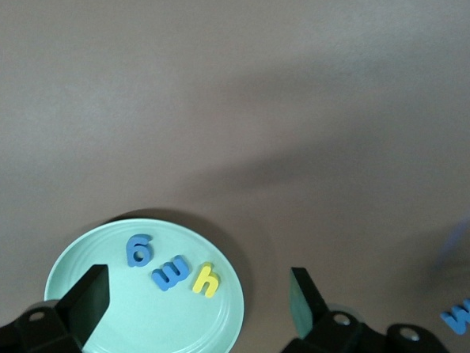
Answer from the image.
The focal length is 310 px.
| the pale mint-green round plate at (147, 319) separation from fingertips | 21 cm |
| the blue letter at (173, 273) L/R of the jaws | left |
| axial distance tip to the blue letter at (173, 273) | 15 cm |
